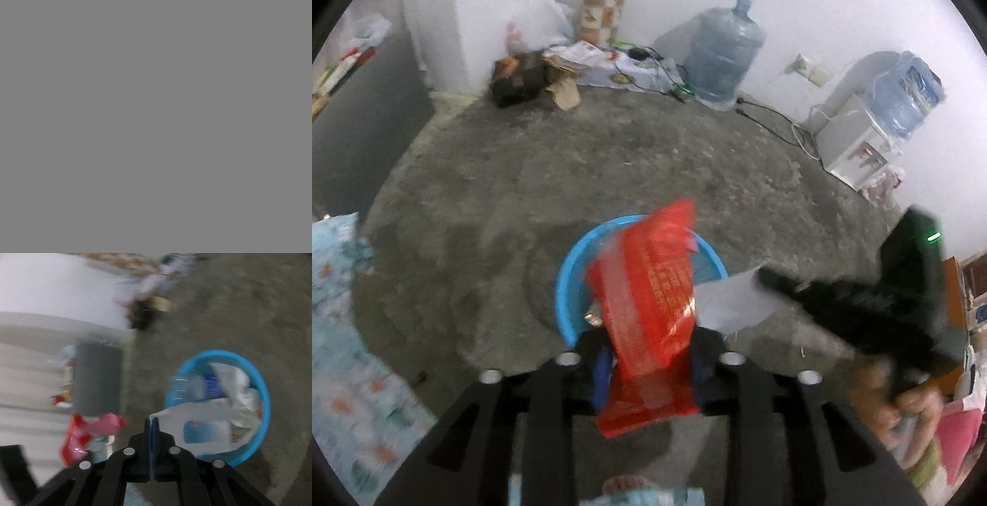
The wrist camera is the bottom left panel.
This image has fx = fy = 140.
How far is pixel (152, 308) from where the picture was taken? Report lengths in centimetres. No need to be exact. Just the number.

87

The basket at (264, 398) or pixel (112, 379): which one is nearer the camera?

basket at (264, 398)

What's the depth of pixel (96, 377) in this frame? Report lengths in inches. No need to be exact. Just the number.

39

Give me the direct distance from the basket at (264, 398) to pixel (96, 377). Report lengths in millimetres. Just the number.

1022

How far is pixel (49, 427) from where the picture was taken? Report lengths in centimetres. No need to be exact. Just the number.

92

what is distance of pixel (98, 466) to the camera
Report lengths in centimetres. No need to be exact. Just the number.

7

